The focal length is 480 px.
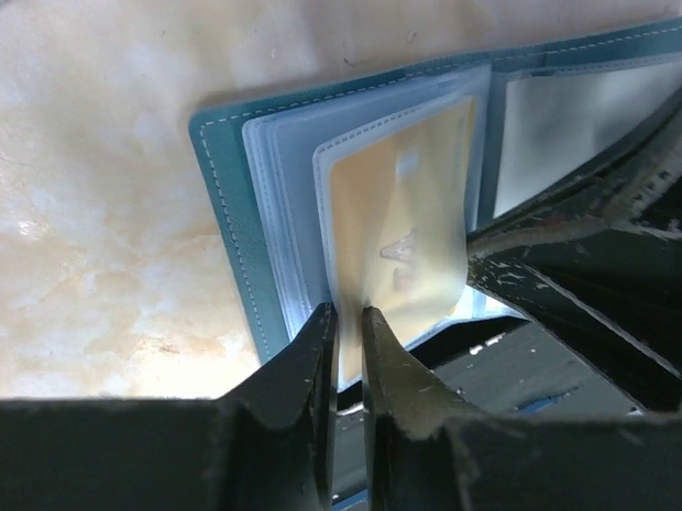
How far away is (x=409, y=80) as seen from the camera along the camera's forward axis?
12.7 cm

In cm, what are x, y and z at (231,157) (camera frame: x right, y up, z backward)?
(-2.9, 2.6, -12.8)

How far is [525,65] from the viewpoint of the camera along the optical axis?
136 mm

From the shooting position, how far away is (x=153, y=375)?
0.533ft

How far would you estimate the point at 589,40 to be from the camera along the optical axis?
0.463 ft

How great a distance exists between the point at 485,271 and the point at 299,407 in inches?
3.72

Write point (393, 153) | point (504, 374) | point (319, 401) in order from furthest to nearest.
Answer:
point (504, 374) → point (393, 153) → point (319, 401)

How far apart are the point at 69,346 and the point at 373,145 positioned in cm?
11.1

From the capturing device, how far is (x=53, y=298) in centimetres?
13.7

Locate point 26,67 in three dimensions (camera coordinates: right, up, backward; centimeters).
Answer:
(-7.0, 4.2, -10.6)

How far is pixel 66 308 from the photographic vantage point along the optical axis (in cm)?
14.0

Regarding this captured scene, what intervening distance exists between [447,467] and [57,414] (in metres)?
0.027

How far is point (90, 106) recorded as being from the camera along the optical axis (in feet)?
0.372

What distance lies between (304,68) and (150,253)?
68 mm

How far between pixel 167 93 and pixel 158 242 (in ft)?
0.139

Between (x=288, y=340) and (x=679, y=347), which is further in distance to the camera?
(x=288, y=340)

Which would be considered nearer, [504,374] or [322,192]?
[322,192]

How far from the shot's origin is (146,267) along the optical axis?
0.140 m

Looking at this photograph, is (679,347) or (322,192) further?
(322,192)

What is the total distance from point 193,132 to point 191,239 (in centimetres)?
3.2

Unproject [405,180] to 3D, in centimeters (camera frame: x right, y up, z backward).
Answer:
(1.8, 2.1, -13.4)

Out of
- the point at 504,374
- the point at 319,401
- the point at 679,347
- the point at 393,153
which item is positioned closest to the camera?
the point at 319,401

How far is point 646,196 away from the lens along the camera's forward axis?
77mm
